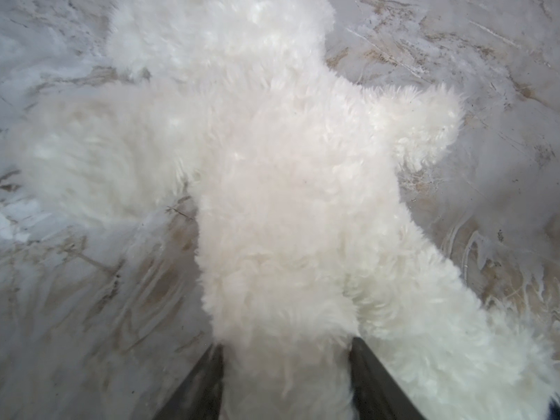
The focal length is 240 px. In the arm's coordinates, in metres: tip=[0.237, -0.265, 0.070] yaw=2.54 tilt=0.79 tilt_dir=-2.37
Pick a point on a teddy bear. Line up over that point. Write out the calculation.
Teddy bear: pixel (238, 126)
Spot straight below the gripper: (265, 335)
Error right in the image ≈ -0.023 m
Error up in the image ≈ 0.101 m
Image right, in the arm's axes = (cos(yaw), sin(yaw)) = (cos(2.54), sin(2.54)) = (-0.824, 0.566)
Image up, in the arm's axes = (-sin(yaw), cos(yaw)) = (-0.566, -0.824)
Move = error right * image right + error up * image up = -0.023 * (-0.824, 0.566) + 0.101 * (-0.566, -0.824) = (-0.038, -0.096) m
Target = tip + move = (0.237, -0.265) + (-0.038, -0.096) = (0.199, -0.361) m
Distance to move = sqrt((-0.038)^2 + (-0.096)^2) = 0.103 m
Lined up before moving (within 0.02 m)? 0.103 >= 0.02, so no
